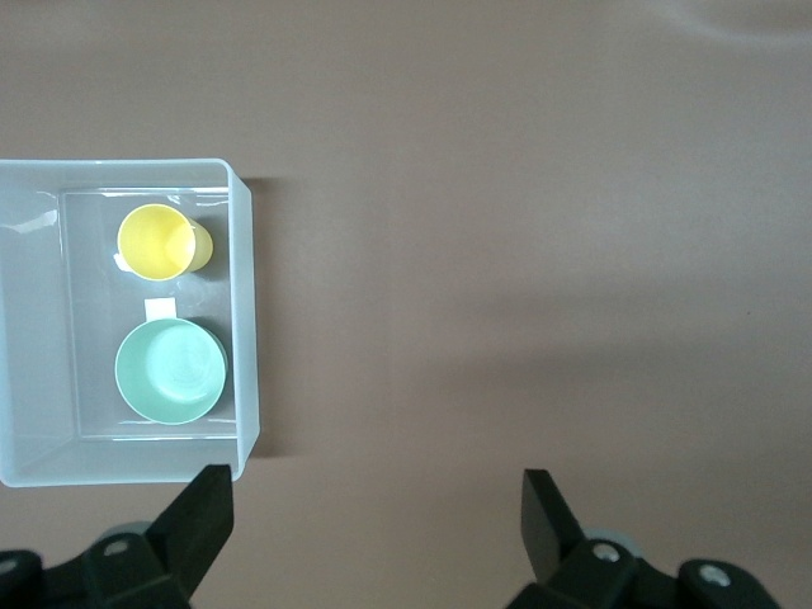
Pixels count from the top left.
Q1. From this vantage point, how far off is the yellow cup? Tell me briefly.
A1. Depth: 53.5 centimeters.

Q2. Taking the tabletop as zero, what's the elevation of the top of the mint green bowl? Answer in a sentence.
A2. It reaches 4.3 centimeters.

